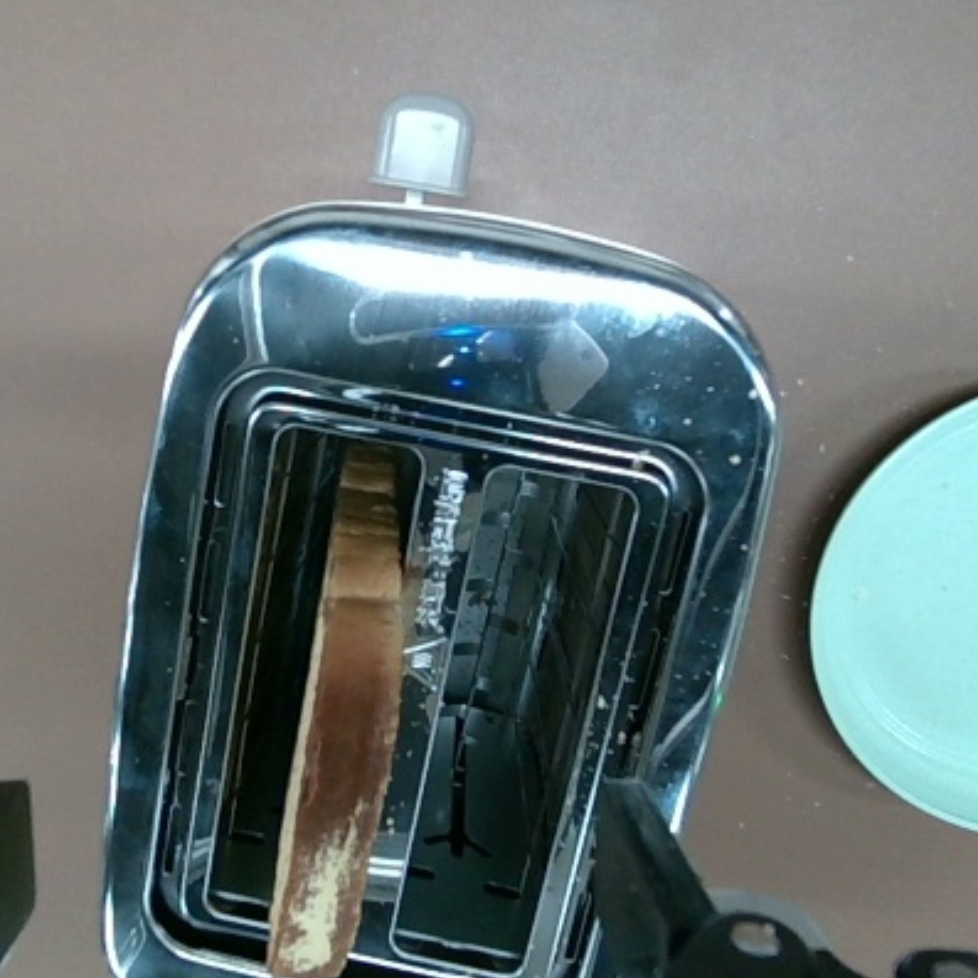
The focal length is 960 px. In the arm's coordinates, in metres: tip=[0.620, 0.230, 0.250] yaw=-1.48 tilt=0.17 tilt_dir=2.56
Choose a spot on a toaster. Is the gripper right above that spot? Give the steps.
Toaster: at (432, 624)
Where the gripper would land: (346, 701)
Error right in the picture ≈ 0.016 m
Error up in the picture ≈ 0.001 m
Picture right, in the arm's axes = (cos(yaw), sin(yaw)) = (cos(-1.48), sin(-1.48)) = (0.091, -0.996)
Picture up, in the arm's axes = (-sin(yaw), cos(yaw)) = (0.996, 0.091)
Move = error right · picture right + error up · picture up = 0.016 · (0.091, -0.996) + 0.001 · (0.996, 0.091) = (0.002, -0.016) m
New position = tip + move = (0.620, 0.230) + (0.002, -0.016) = (0.622, 0.214) m
Distance to move = √(0.002² + (-0.016)²) = 0.016 m
Lined up (within 0.02 m)? 0.016 < 0.02, so yes
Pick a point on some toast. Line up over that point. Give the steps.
Toast: at (343, 725)
Where the gripper would land: (346, 701)
Error right in the picture ≈ 0.000 m
Error up in the picture ≈ -0.004 m
Picture right, in the arm's axes = (cos(yaw), sin(yaw)) = (cos(-1.48), sin(-1.48)) = (0.091, -0.996)
Picture up, in the arm's axes = (-sin(yaw), cos(yaw)) = (0.996, 0.091)
Move = error right · picture right + error up · picture up = 0.000 · (0.091, -0.996) + (-0.004) · (0.996, 0.091) = (-0.004, 0.000) m
New position = tip + move = (0.620, 0.230) + (-0.004, 0.000) = (0.616, 0.230) m
Distance to move = √((-0.004)² + 0.000²) = 0.004 m
Lined up before moving (within 0.02 m)? 0.004 < 0.02, so yes
